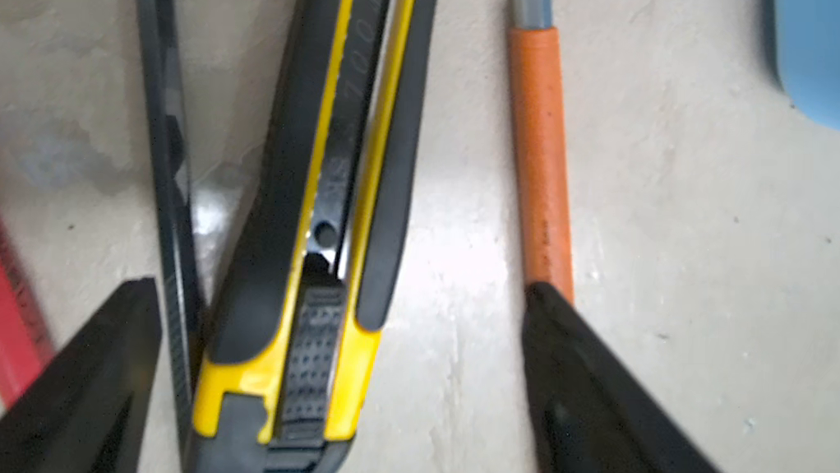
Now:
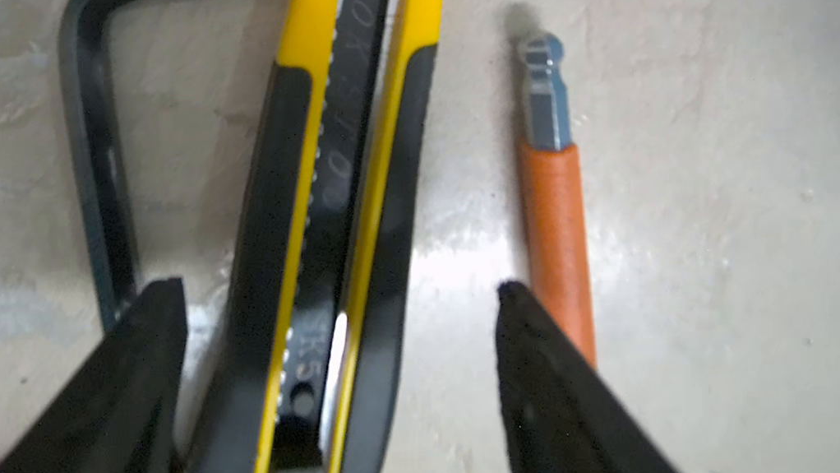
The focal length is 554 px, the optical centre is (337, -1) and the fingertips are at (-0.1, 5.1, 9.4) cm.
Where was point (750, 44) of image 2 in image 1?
out of view
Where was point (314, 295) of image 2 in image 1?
[340, 144]
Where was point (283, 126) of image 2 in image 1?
out of view
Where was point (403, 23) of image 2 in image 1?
out of view
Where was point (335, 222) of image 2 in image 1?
[359, 82]
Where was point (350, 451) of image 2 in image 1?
[366, 282]
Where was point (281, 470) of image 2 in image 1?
[309, 289]
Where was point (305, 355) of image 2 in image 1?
[329, 197]
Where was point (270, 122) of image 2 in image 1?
out of view
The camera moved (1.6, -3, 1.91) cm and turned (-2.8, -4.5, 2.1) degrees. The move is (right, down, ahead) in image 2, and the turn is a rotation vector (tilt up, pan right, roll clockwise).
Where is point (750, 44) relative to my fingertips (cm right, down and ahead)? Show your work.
In image 1: out of view, so can't triangulate
Depth by eye ≈ 12.2 cm
Right of the camera = (x - centre x) * depth / focal length = (750 - 337) * 12.2 / 554 = 9.1 cm
Down from the camera = (y - centre y) * depth / focal length = (44 - (-1)) * 12.2 / 554 = 1.0 cm
Offset = (right, down, depth) - fingertips = (9.1, 1.0, 12.2) - (-0.1, 5.1, 9.4) = (9.2, -4.1, 2.8) cm
Between the fingers? no
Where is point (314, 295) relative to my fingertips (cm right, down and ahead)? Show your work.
In image 1: (340, 144)
Lens distortion: small
Corrected for the turn = (340, 144) rotated by (2.8, 4.5, -2.1) degrees = (388, 115)
Disparity in y = 115 - 295 = -180 px
Pixels from centre = 115 - (-1) = 116 px
Depth = (focal length * move down - pixels from centre * move ahead) / disparity = (554 * (-3) - 116 * 1.91) / (-180) = (-1662 - 221.56) / (-180) = -1883.56 / (-180) = 10.5 cm
Right of the camera ≈ -0.4 cm
Down from the camera ≈ 5.2 cm
Offset = (right, down, depth) - fingertips = (-0.4, 5.2, 10.5) - (-0.1, 5.1, 9.4) = (-0.3, 0.1, 1.1) cm
Between the fingers? maybe
